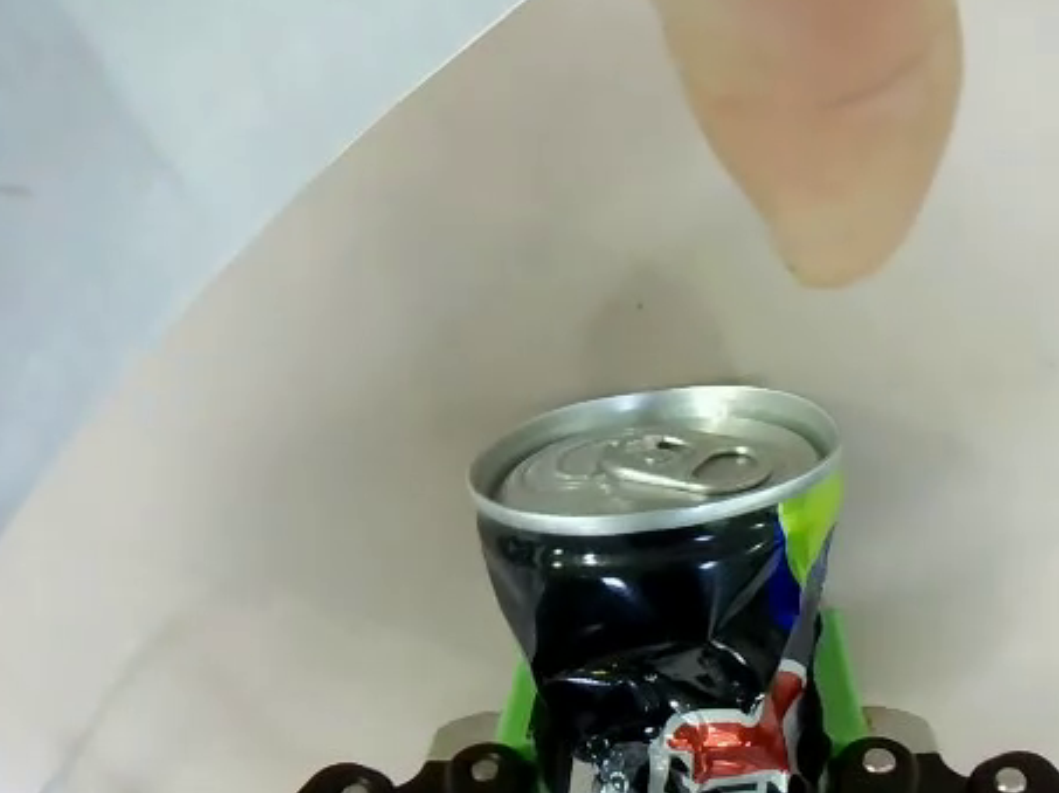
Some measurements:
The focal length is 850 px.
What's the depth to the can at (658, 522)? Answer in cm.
10.3 centimeters.
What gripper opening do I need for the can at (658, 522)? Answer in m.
0.048 meters.
